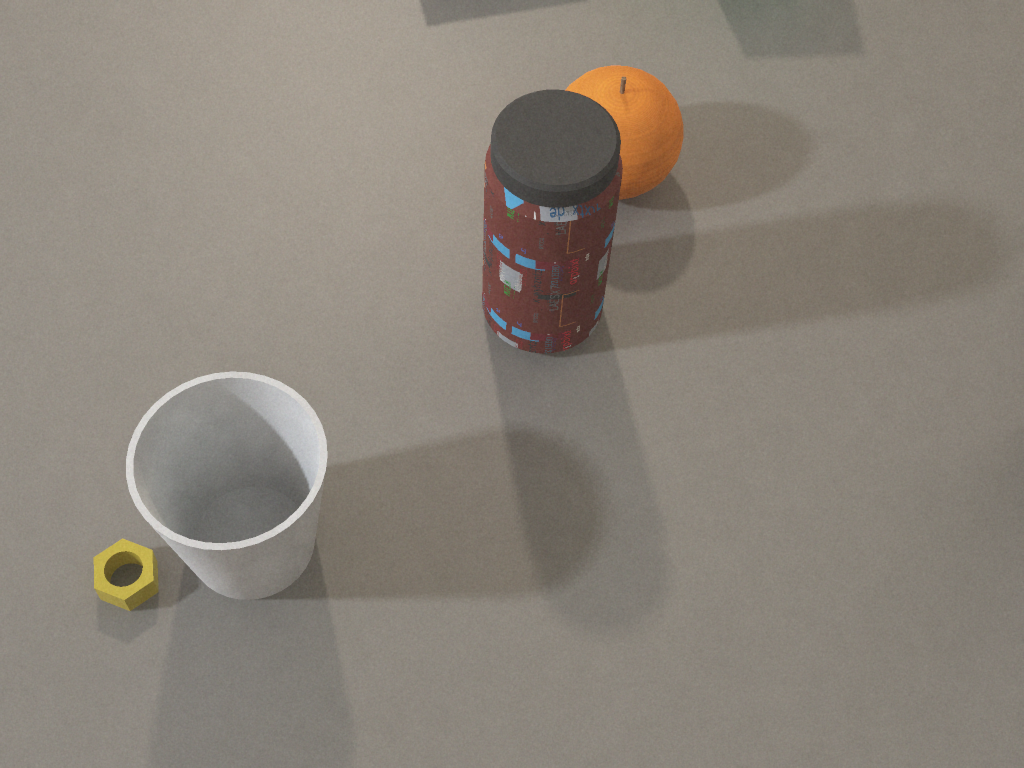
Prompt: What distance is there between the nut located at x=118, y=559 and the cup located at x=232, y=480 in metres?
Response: 0.061 metres

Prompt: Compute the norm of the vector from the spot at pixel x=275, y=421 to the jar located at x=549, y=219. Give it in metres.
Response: 0.147 metres

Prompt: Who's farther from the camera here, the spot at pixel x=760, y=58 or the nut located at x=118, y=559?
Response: the spot at pixel x=760, y=58

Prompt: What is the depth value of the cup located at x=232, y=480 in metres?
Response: 0.692 metres

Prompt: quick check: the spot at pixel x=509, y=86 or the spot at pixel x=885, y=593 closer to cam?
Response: the spot at pixel x=885, y=593

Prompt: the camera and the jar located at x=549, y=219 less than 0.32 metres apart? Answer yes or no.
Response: no

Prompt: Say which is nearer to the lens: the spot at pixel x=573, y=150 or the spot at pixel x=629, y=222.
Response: the spot at pixel x=573, y=150

